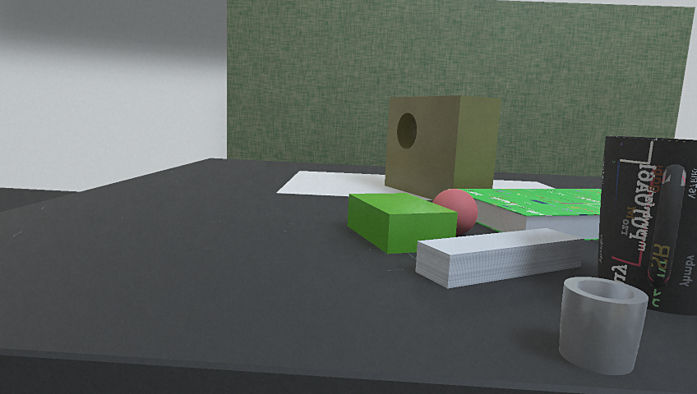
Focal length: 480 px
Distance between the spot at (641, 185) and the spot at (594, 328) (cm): 11.3 centimetres
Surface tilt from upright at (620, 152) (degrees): 2°
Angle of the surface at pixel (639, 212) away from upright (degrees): 4°
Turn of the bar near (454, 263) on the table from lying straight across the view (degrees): 28°
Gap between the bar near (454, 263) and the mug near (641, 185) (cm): 2.3 centimetres
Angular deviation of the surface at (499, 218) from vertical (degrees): 0°
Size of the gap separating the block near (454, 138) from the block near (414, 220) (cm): 13.5 centimetres
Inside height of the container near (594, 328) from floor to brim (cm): 2.7 centimetres
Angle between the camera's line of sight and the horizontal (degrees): 10°
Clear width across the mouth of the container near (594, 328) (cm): 2.4 centimetres
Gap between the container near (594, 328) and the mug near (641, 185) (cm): 3.6 centimetres
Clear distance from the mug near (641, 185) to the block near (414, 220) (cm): 10.4 centimetres
